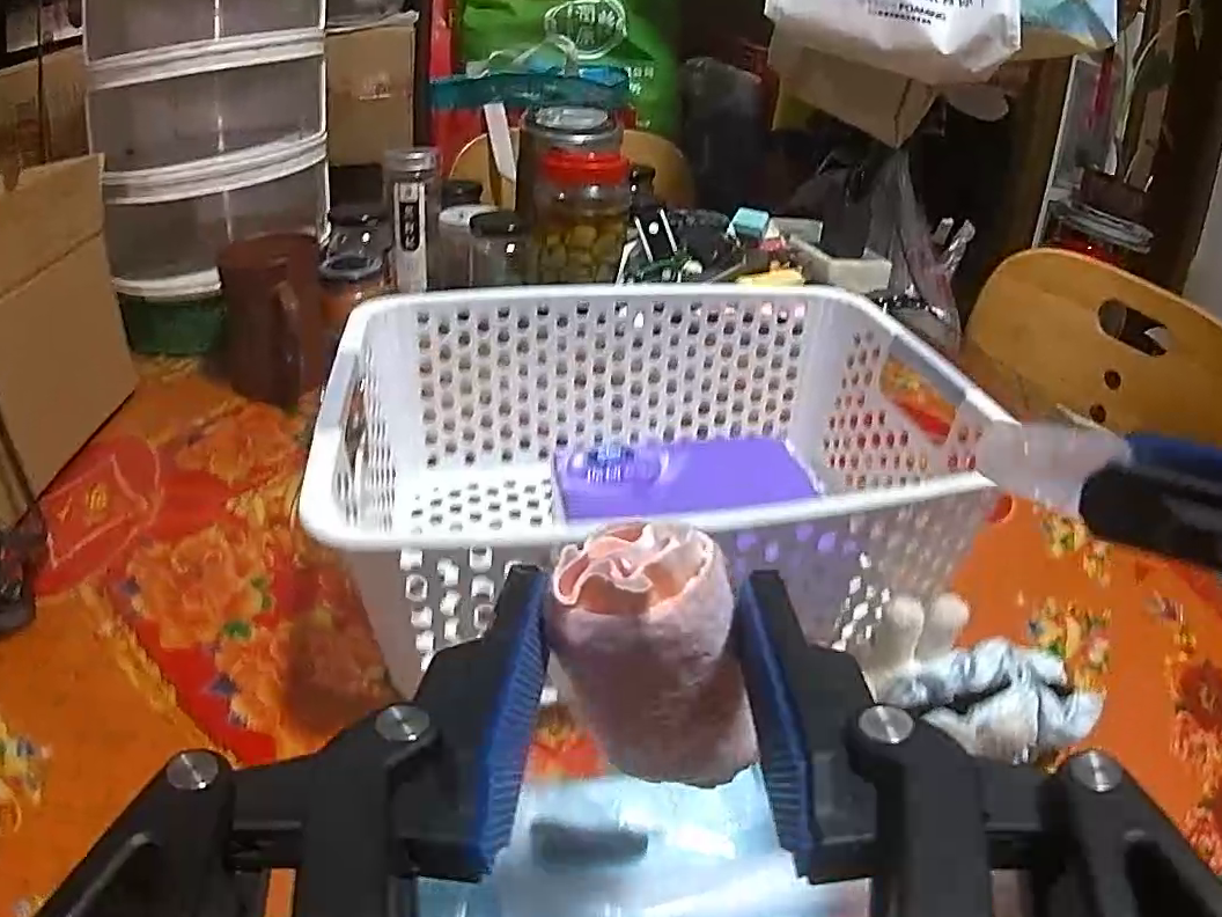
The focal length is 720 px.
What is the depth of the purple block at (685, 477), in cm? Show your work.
Actual span ≈ 12.3 cm
Edge pixels: (555, 486), (809, 470)
Apparent span = √((809 - 555)² + (486 - 470)²) = 255 px
Depth = focal length × actual span / apparent span = 720 × 12.3 / 255 = 34.7 cm
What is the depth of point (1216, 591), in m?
0.38
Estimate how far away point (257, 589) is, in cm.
34.2
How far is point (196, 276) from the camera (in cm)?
54.0
